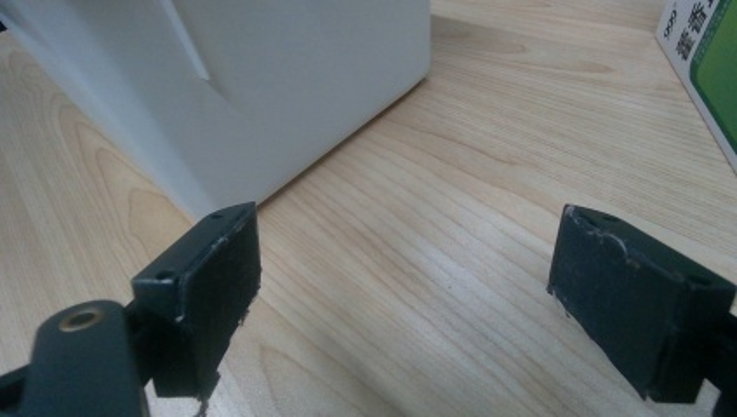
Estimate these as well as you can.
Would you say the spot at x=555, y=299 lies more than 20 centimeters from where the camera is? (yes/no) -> no
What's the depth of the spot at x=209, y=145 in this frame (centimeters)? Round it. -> 14 centimeters
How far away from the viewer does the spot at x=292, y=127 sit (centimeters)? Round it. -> 16 centimeters
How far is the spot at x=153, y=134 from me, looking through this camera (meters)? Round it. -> 0.13 meters
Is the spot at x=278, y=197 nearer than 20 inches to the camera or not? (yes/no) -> yes
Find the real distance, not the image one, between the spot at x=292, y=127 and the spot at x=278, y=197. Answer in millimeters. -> 35 millimeters
